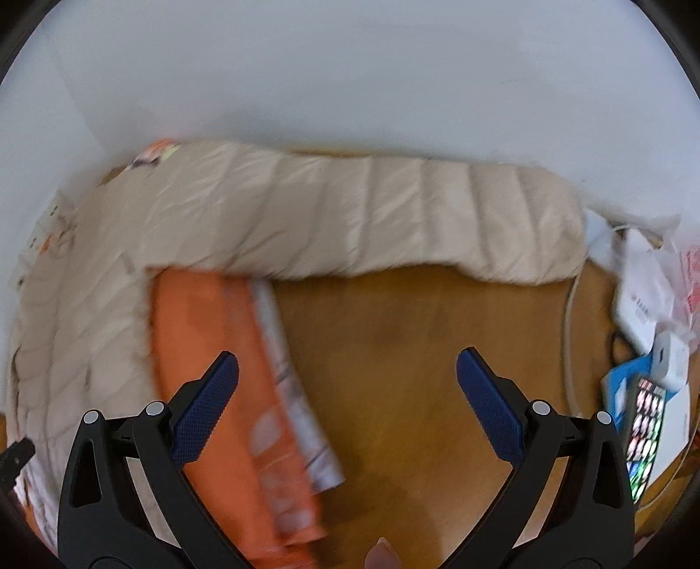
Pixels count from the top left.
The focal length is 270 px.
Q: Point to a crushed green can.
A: Crushed green can not found
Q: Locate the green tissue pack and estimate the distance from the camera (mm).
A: Not in frame
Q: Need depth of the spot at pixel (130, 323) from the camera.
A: 167 millimetres
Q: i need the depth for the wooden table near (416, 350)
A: 176 millimetres
